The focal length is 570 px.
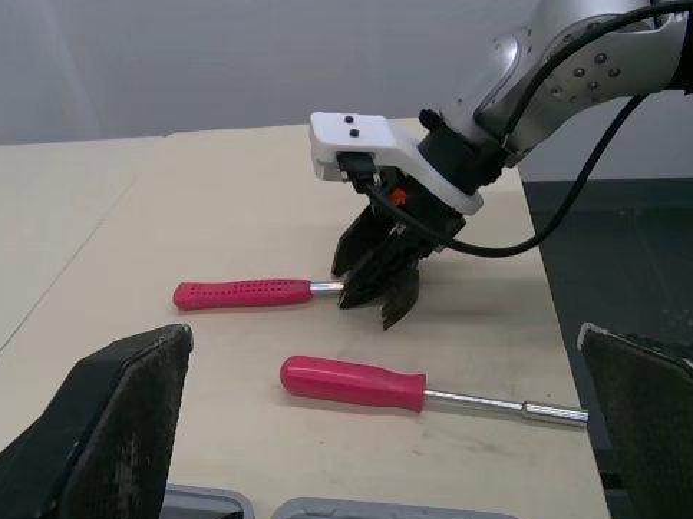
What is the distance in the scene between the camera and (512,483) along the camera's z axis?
0.274 meters

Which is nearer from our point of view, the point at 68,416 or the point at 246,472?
the point at 68,416

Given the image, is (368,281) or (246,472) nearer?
(246,472)

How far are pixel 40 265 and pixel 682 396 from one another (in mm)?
508

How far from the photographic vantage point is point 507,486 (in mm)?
272

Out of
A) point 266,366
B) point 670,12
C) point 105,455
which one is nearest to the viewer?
point 105,455

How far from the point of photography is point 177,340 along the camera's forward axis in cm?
9.5

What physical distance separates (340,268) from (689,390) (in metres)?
0.338

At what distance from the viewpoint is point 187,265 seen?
44.9 centimetres

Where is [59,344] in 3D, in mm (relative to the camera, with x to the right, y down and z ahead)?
(-203, 61, 393)

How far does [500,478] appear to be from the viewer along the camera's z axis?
27.7 cm

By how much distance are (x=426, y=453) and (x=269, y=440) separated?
0.087 metres

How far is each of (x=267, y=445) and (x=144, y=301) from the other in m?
0.172

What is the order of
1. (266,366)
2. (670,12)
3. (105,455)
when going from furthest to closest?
1. (266,366)
2. (670,12)
3. (105,455)

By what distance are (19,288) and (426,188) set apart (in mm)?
342

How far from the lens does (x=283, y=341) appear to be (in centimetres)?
37.0

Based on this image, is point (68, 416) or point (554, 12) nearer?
point (68, 416)

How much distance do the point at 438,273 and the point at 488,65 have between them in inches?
5.90

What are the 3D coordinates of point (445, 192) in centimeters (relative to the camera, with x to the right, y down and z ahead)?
(5.8, -3.8, 33.2)

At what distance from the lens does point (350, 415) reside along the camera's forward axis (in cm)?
31.8

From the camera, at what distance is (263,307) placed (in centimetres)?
39.8

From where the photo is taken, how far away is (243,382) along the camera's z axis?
34.4cm

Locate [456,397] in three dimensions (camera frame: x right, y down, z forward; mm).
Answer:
(62, 78, 313)
